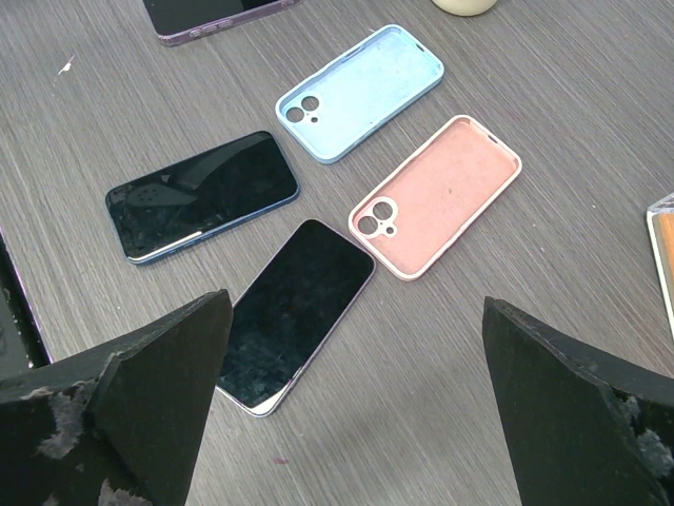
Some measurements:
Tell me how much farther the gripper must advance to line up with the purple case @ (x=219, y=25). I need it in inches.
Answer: 14.2 in or so.
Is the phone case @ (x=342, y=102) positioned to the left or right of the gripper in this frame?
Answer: Left, I think.
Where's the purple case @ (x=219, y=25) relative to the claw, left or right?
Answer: For the purple case @ (x=219, y=25), it's left.
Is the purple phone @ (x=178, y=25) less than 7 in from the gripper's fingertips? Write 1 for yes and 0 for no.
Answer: 0
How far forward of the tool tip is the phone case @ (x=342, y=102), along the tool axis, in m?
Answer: Estimated 0.283 m.
